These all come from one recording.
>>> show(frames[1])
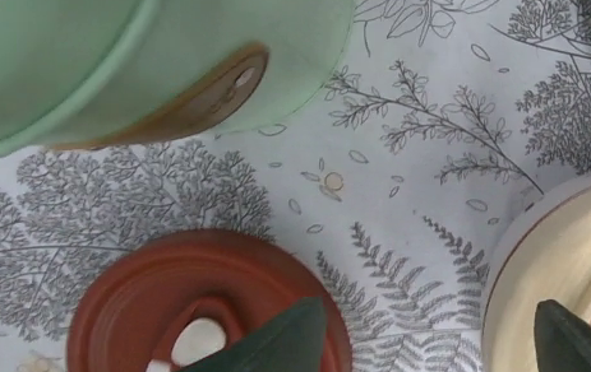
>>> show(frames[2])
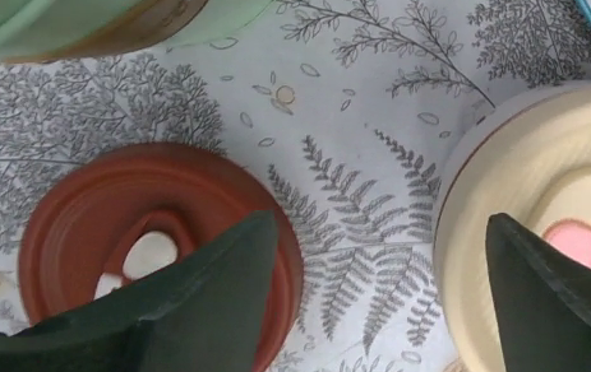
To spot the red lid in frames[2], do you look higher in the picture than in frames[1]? Yes
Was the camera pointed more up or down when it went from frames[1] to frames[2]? Down
